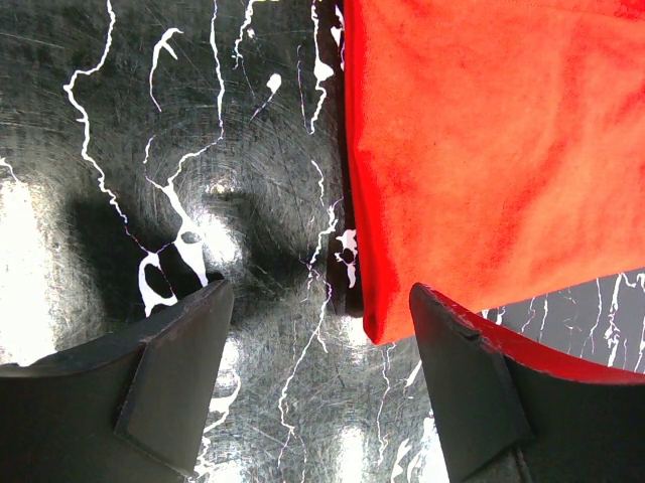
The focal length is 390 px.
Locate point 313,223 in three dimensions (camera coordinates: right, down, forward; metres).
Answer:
(-0.004, -0.009, 0.165)

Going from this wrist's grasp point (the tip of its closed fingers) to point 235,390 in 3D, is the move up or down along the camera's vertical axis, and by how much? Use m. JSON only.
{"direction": "down", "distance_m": 0.041}

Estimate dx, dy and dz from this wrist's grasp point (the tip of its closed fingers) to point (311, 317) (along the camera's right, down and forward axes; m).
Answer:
(-0.003, 0.012, 0.023)

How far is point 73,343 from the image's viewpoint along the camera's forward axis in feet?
0.437

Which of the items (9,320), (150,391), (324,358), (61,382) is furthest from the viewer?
(324,358)

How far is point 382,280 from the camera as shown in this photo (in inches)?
6.36

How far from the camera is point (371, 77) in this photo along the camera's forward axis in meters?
0.151

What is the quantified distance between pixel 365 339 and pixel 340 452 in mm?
59

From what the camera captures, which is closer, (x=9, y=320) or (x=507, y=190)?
(x=9, y=320)

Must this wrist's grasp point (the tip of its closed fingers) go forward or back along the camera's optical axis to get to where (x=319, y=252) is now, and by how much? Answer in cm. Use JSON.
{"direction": "forward", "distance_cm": 1.9}

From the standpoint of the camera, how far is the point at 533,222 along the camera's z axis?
0.197m

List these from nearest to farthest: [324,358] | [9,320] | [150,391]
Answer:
[150,391], [9,320], [324,358]

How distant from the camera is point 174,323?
100 millimetres

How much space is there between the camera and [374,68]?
0.151 m

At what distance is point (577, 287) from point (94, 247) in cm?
27.4

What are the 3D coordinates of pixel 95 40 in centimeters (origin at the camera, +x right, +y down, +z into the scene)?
(-7.2, -6.4, 12.1)

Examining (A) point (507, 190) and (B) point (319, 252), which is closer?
(B) point (319, 252)

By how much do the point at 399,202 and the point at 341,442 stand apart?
12.0 cm

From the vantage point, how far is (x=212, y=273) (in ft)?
0.492

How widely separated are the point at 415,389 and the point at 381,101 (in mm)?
146

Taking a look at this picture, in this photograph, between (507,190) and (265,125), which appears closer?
(265,125)

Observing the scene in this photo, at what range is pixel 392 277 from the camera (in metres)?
0.163

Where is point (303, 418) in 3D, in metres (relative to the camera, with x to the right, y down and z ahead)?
(-0.009, 0.079, 0.180)

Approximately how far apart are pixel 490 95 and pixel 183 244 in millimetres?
148

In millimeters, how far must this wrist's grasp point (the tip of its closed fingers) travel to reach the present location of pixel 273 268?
24

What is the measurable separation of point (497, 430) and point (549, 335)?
0.203 meters

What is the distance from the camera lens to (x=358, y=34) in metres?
0.146
